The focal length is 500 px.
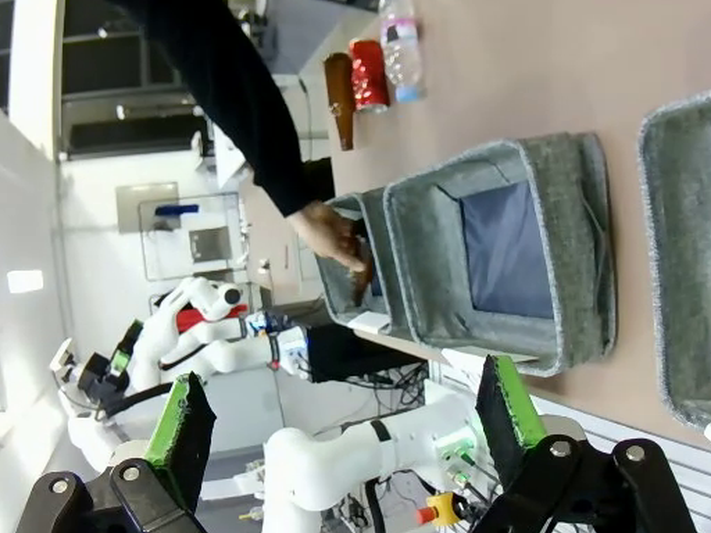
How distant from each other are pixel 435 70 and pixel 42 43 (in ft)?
15.36

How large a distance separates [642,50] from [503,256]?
0.949ft

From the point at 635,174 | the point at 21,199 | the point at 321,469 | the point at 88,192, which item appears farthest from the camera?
the point at 88,192

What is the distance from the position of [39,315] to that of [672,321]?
4.32 meters

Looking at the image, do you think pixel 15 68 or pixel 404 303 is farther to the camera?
pixel 15 68

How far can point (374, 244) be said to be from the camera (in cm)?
72.2

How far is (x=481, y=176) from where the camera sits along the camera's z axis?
1.842 feet

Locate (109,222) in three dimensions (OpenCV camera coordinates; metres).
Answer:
(-2.422, -0.426, 4.551)

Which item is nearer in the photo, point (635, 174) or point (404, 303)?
point (635, 174)

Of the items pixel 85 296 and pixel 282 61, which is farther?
pixel 85 296

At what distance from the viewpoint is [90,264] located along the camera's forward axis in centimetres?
451.7

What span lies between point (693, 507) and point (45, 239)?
4822mm

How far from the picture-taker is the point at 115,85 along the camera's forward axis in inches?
172.72

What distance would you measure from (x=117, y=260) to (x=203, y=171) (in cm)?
123.5

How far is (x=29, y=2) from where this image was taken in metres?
3.61

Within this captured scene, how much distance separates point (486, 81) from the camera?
1.862 feet

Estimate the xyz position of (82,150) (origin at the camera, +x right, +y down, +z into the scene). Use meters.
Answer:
(-2.693, -1.145, 4.400)

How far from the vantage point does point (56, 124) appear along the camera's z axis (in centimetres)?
410.3

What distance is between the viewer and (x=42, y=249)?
12.713 feet

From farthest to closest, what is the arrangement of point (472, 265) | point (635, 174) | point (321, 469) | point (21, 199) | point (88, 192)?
point (88, 192)
point (21, 199)
point (321, 469)
point (472, 265)
point (635, 174)

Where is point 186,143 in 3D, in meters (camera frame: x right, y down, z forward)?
(-1.664, -1.216, 4.700)

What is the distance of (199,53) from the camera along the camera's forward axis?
53.4 centimetres

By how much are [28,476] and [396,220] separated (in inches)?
129.68
